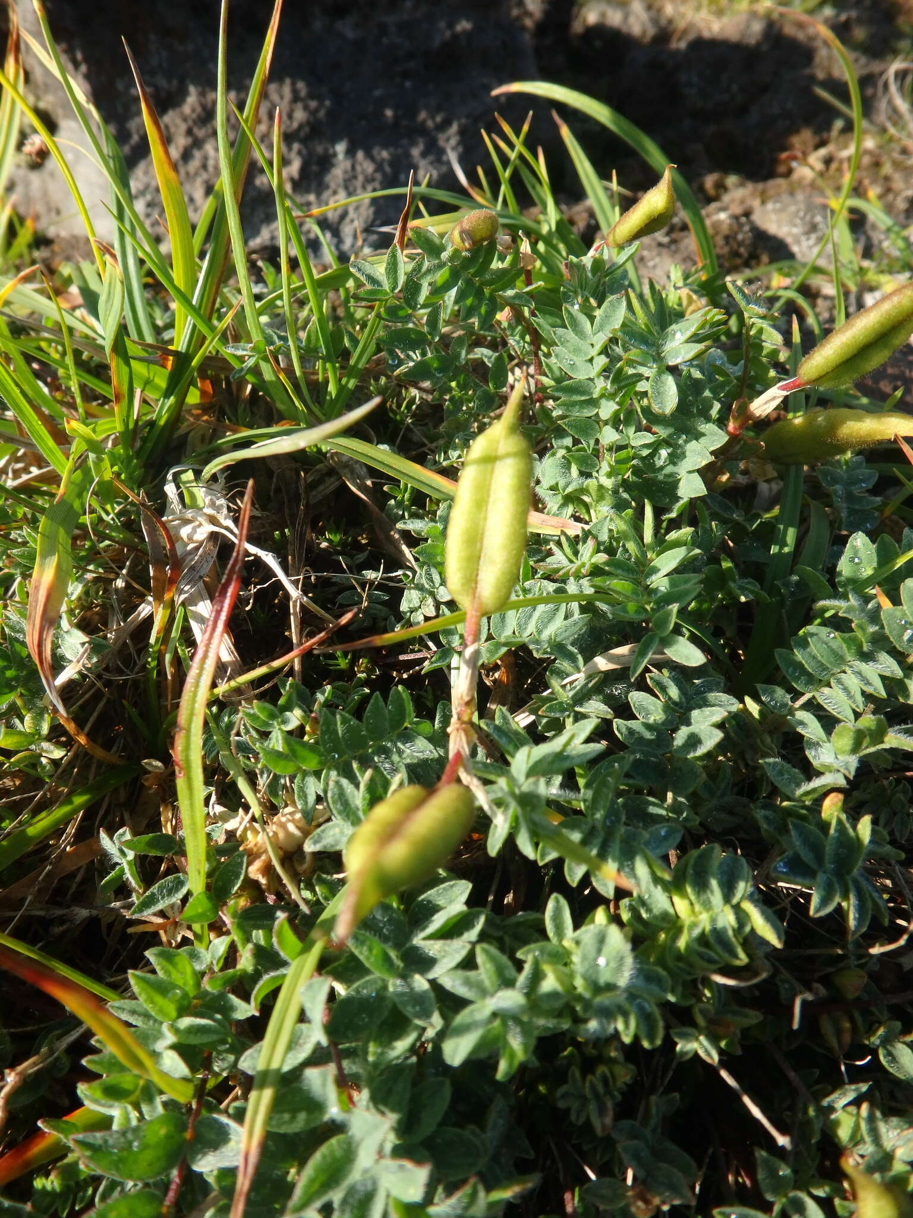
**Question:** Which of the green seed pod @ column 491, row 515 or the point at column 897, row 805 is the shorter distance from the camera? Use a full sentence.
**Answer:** The nearer one is the green seed pod @ column 491, row 515.

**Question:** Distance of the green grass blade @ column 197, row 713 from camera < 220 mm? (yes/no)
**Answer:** yes

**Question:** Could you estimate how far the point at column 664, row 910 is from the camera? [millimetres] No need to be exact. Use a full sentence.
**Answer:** The camera is 111 mm from the point at column 664, row 910.

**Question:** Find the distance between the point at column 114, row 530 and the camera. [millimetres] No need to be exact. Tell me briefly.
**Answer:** It's roughly 156 mm from the lens.

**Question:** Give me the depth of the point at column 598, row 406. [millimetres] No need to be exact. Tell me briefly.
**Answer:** The point at column 598, row 406 sits about 136 mm away.

